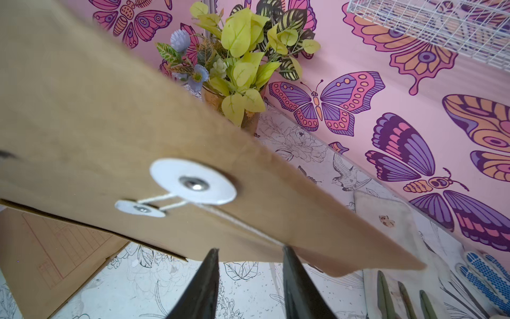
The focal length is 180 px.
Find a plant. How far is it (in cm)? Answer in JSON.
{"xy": [254, 34], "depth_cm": 35.5}
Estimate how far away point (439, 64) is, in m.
0.32
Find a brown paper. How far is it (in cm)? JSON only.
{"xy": [94, 116], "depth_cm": 4.9}
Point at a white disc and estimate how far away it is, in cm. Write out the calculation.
Pixel: (190, 180)
Opposite edges: (151, 165), (234, 198)
Apparent size = √((234 − 151)² + (198 − 165)²) = 89 px
True size ≈ 3.1 cm
Distance = focal length × true size ÷ apparent size = 180 × 3.1 ÷ 89 = 6.3 cm
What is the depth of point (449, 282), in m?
0.36
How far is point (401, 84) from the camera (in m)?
0.37
